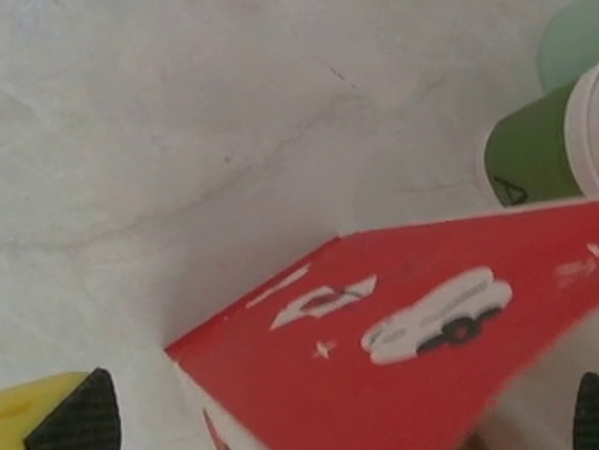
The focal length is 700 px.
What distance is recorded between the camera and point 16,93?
0.34 metres

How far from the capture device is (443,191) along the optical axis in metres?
0.41

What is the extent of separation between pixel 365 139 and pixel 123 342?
0.17m

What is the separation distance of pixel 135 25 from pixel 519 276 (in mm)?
260

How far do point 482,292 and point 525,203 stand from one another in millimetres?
226

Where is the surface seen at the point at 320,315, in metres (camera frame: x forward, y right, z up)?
(0.237, 0.007, -0.030)

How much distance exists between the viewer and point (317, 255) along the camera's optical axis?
0.35 m

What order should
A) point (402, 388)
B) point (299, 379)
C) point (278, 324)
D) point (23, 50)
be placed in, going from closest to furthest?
point (402, 388)
point (299, 379)
point (278, 324)
point (23, 50)

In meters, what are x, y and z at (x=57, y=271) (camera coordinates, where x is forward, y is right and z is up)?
(0.336, -0.112, -0.021)

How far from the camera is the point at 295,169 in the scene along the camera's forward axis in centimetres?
37.8

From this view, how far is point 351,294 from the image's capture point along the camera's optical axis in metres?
0.24

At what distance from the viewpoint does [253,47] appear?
37.4 centimetres

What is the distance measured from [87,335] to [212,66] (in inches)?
5.78

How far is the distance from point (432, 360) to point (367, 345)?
0.112 feet

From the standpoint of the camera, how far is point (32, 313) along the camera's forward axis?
332 mm

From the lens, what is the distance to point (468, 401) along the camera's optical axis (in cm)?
12.1

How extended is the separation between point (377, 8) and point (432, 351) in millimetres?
292

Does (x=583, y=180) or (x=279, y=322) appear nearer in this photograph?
(x=279, y=322)

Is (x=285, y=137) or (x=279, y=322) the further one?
(x=285, y=137)

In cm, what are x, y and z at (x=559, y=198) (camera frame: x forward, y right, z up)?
(34.5, 13.1, 1.3)

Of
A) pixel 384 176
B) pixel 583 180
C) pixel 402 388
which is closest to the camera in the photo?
pixel 402 388

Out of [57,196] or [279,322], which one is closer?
[279,322]

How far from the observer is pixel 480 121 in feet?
1.37
